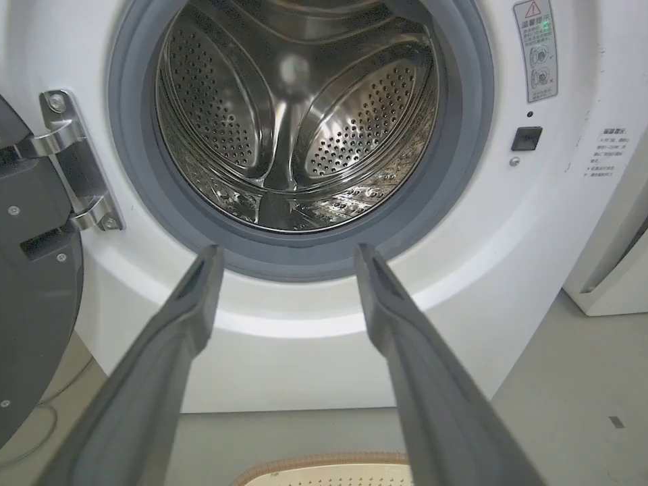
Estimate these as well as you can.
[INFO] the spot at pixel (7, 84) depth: 226 mm.
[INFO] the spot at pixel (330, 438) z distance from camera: 558 mm.
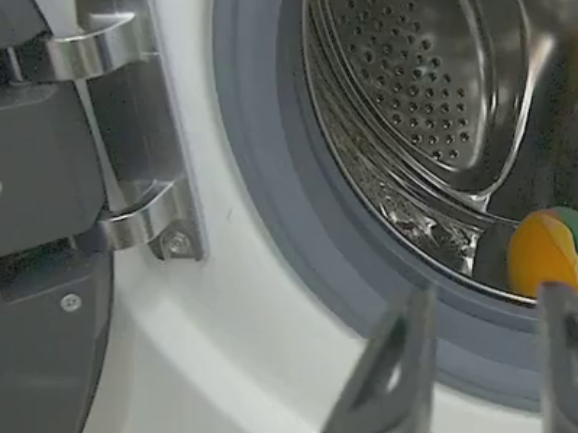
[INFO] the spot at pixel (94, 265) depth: 333 mm.
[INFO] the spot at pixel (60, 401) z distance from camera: 341 mm.
